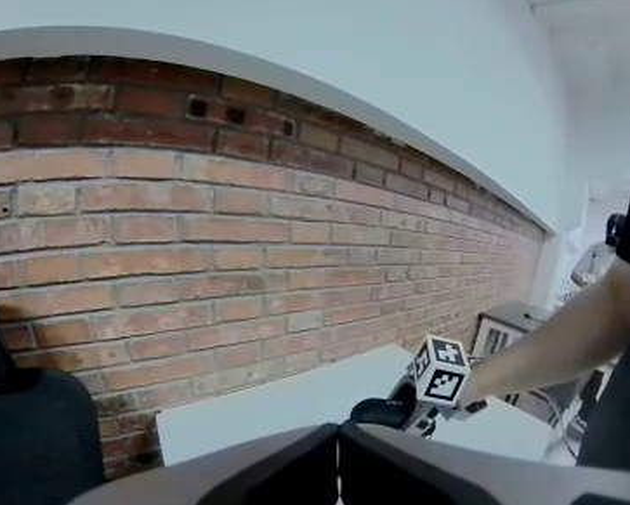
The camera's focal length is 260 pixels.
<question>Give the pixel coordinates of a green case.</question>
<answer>No green case in this image.</answer>
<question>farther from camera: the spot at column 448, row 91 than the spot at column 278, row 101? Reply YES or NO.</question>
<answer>YES.</answer>
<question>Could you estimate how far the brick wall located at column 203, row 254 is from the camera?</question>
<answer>20.4 in.</answer>
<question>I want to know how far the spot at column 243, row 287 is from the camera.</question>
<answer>22.6 in.</answer>
